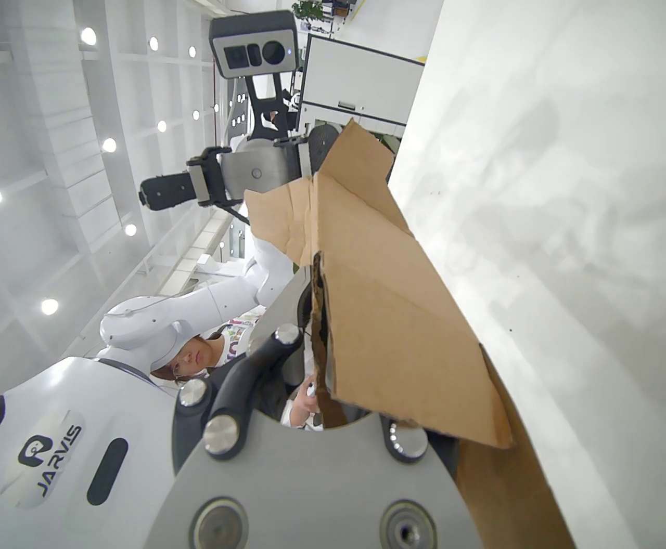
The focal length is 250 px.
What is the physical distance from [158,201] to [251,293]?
0.41 metres

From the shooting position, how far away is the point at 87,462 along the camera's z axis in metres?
0.24

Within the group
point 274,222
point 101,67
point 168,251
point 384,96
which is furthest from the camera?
point 168,251

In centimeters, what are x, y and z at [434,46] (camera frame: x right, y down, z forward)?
(18.5, -36.0, 39.4)

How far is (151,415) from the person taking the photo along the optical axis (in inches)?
12.72

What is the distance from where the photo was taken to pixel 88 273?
3.77 metres

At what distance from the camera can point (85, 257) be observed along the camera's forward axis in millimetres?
3705

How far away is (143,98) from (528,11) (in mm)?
5763

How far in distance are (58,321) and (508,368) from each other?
5230mm

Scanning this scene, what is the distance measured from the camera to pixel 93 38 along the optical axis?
10.432 ft

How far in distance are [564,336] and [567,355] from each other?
0.01 meters

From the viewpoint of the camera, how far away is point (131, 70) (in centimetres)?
376.1

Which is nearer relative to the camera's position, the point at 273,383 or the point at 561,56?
the point at 273,383

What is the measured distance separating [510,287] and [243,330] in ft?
2.93

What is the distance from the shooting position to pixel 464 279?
0.982 feet

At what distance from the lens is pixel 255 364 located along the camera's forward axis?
0.07 meters

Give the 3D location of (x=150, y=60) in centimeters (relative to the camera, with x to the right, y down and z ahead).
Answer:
(-303.2, -346.6, 402.9)

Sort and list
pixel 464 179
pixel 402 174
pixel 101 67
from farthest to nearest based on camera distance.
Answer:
pixel 101 67 > pixel 402 174 > pixel 464 179

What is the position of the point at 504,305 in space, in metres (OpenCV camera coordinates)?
(0.178, 0.046, 0.236)

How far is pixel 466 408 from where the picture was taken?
7.0 centimetres

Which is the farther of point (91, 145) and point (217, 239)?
point (217, 239)

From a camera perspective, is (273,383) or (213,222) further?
(213,222)

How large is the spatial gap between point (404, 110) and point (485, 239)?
49.59 inches
